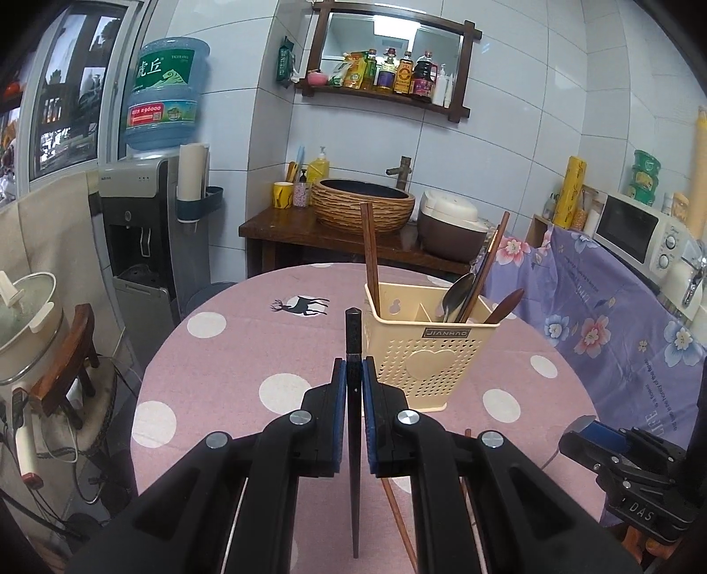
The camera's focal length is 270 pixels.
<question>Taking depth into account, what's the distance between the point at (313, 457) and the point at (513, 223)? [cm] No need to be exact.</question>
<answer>about 148 cm</answer>
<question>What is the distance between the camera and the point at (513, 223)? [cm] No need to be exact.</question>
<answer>about 121 cm</answer>
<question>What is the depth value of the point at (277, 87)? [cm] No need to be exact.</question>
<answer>about 78 cm</answer>
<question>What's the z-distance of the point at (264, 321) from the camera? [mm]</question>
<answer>about 451 mm</answer>
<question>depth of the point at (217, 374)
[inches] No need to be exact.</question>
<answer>about 13 in</answer>
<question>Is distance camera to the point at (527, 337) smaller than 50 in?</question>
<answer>yep</answer>
